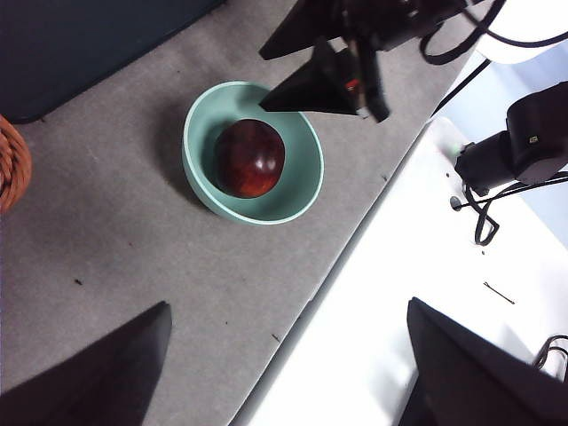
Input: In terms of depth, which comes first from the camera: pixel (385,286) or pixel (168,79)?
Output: pixel (168,79)
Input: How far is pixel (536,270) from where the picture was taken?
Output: 54.8 centimetres
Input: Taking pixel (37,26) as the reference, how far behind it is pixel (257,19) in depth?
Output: 11.6 centimetres
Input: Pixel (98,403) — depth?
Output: 8.4 centimetres
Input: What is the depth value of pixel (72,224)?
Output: 29.1 centimetres
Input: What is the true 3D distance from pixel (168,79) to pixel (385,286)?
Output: 28.9 centimetres
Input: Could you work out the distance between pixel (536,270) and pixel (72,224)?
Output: 55.7 centimetres
